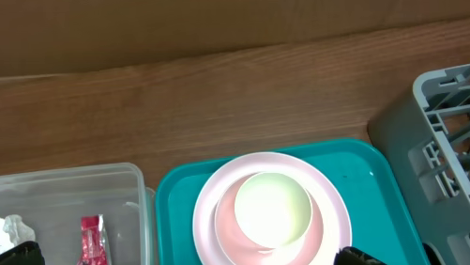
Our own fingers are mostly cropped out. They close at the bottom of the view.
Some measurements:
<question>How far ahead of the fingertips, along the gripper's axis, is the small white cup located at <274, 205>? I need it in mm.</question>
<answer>178 millimeters.</answer>
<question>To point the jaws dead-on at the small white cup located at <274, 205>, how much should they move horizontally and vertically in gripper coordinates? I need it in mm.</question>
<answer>Right 84 millimeters, down 109 millimeters.</answer>
